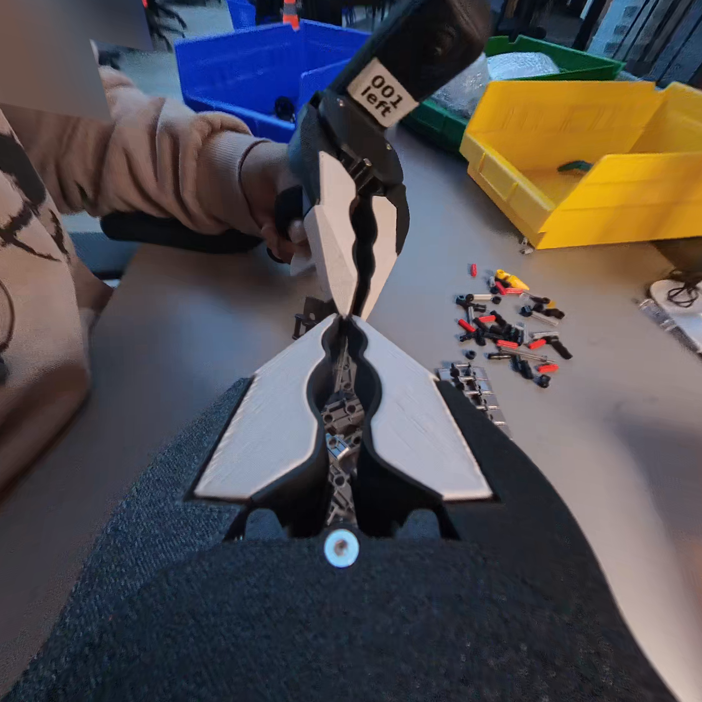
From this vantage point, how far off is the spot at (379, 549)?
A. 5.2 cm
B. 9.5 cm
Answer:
A
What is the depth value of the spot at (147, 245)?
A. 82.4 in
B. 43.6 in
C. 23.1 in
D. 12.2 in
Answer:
D
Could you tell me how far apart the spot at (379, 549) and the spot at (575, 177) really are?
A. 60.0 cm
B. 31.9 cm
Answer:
A
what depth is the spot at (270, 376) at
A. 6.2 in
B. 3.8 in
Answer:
B
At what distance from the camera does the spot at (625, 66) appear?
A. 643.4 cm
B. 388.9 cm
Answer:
B
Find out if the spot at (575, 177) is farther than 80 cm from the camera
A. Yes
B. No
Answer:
B
